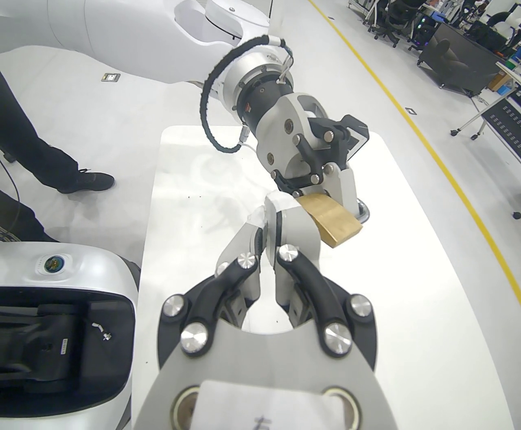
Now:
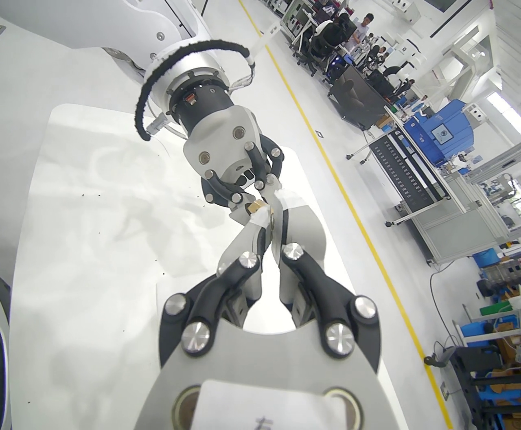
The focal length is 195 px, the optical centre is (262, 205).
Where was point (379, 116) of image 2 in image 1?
[491, 76]
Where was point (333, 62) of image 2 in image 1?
[419, 24]
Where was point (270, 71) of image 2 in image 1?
[344, 54]
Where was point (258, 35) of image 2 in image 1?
[327, 22]
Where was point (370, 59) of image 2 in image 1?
[467, 11]
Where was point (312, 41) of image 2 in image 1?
[389, 9]
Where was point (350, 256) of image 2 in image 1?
[462, 257]
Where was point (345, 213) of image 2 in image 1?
[454, 204]
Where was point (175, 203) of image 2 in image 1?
[259, 199]
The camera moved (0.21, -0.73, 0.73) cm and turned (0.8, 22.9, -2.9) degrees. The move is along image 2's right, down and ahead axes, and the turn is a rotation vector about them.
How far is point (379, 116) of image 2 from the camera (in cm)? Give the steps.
Match in image 1: (491, 76)
Lens distortion: too large to triangulate
Depth ~ 363.4 cm
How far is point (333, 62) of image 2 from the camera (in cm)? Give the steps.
Match in image 1: (419, 24)
Lens distortion: too large to triangulate
Depth ~ 385.1 cm
